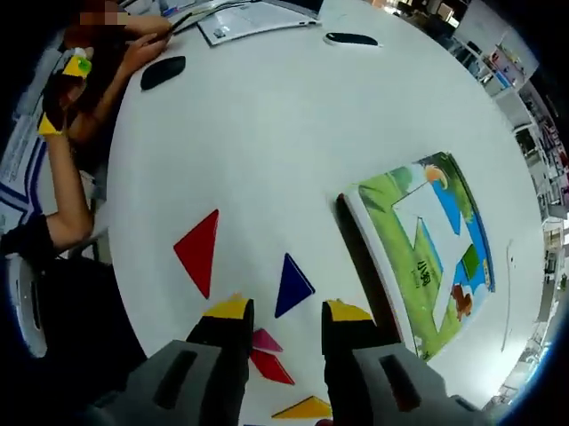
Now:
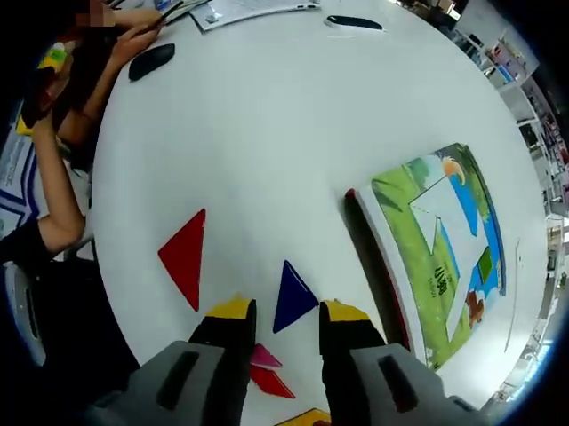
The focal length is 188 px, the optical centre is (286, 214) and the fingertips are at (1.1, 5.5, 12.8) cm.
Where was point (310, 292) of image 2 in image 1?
[307, 281]
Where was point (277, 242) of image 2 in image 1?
[279, 239]
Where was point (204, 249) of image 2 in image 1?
[216, 245]
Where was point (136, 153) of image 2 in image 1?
[152, 158]
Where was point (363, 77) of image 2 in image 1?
[356, 92]
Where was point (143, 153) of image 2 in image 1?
[159, 157]
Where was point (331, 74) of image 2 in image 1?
[327, 89]
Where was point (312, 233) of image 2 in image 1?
[308, 231]
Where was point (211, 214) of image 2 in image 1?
[223, 213]
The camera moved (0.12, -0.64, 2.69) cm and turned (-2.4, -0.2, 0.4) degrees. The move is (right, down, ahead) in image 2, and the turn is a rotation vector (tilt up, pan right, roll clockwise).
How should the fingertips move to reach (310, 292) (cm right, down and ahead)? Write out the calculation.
Match in image 1: (307, 281)
Lens distortion: small
Corrected for the turn = (307, 281) rotated by (2.4, 0.2, -0.4) degrees = (308, 272)
Disparity in y = 272 - 292 = -20 px
Pixels from centre = 272 - 214 = 58 px
Depth = (focal length * move down - pixels from centre * move ahead) / disparity = (188 * (-0.64) - 58 * 2.69) / (-20) = (-120.32 - 156.02) / (-20) = -276.34 / (-20) = 13.8 cm
Right of the camera ≈ 1.8 cm
Down from the camera ≈ 6.2 cm
From the fingertips = (right, down, depth) - fingertips = (1.8, 6.2, 13.8) - (1.1, 5.5, 12.8) = (0.7, 0.7, 1.0) cm
Would closing now pinch that exact spot? maybe
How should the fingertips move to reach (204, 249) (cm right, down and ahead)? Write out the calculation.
Match in image 1: (216, 245)
Lens distortion: too large to triangulate
Estimated depth ≈ 13.4 cm
Right of the camera ≈ -6.4 cm
Down from the camera ≈ 2.8 cm
From the fingertips = (right, down, depth) - fingertips = (-6.4, 2.8, 13.4) - (1.1, 5.5, 12.8) = (-7.5, -2.7, 0.6) cm
Would closing now pinch that exact spot? no
